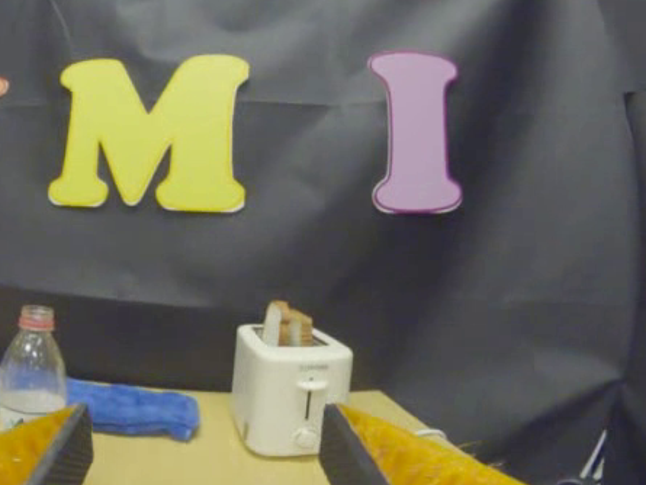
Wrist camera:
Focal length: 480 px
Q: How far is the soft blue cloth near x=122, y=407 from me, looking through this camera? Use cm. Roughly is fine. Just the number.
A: 58
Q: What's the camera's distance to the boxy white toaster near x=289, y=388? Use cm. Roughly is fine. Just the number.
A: 51
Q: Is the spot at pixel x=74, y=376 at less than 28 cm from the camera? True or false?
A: False
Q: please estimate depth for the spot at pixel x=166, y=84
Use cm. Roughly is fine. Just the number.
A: 75
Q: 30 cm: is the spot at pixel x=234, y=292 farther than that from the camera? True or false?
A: True
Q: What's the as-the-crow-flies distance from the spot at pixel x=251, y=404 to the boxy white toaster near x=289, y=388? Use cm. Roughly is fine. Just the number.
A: 7
